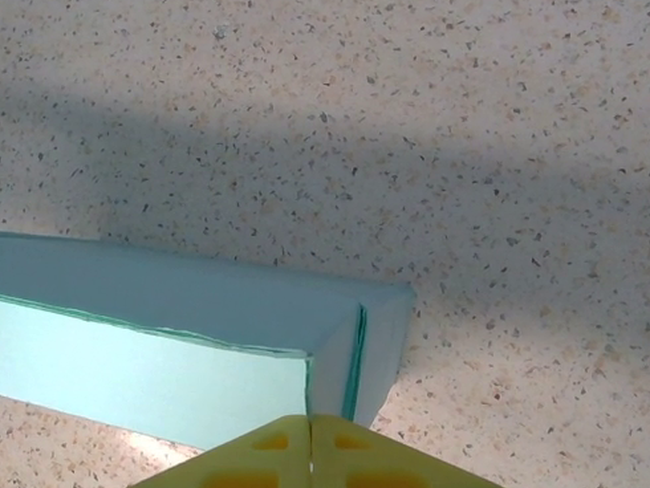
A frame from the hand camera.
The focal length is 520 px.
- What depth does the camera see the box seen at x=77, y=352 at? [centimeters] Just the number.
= 12.7
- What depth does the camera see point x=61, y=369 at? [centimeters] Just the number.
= 13.0
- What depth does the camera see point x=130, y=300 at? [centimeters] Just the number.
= 13.1
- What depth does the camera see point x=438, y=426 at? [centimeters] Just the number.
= 20.6
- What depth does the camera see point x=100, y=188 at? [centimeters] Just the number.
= 25.9
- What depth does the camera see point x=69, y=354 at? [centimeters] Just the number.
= 12.8
